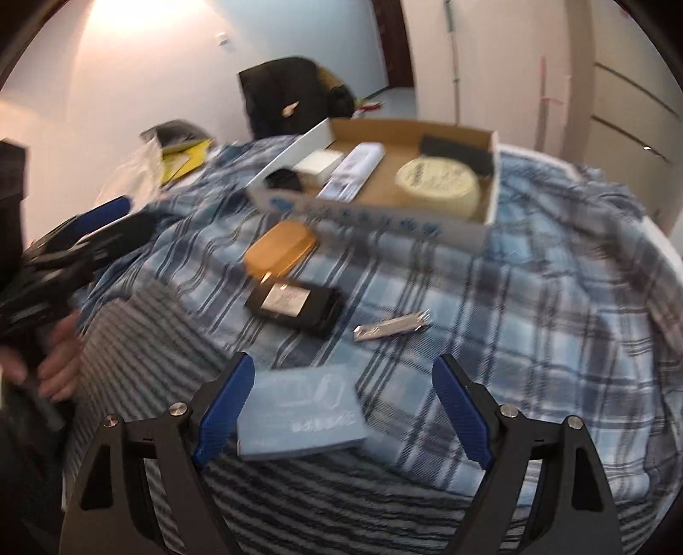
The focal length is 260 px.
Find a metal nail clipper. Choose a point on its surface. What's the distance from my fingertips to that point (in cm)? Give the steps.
Where the fingertips would meet: at (342, 357), depth: about 12.9 cm
Metal nail clipper: at (391, 327), depth: about 16.5 cm
Ahead = object depth - fingertip depth = 16.5 - 12.9 = 3.6 cm
Right of the fingertips: about 3.1 cm
Down from the fingertips: about -0.9 cm
Straight-line distance = sqrt(ahead^2 + right^2 + down^2) = sqrt(3.6^2 + 3.1^2 + (-0.9)^2) = 4.8 cm
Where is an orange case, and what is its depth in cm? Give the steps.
Pixel: (280, 248)
Edges: (250, 276), (308, 227)
Size in the image = sqrt((308 - 250)^2 + (276 - 227)^2) = 76 px
Actual size: about 6.5 cm
Distance = focal length * actual size / size in the image = 260 * 6.5 / 76 = 22.2 cm
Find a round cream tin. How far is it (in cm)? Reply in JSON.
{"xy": [436, 184], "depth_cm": 18.0}
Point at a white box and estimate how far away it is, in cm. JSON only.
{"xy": [318, 165], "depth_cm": 28.5}
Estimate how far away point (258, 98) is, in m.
1.140
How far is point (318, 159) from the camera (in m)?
0.293
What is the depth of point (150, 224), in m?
0.115
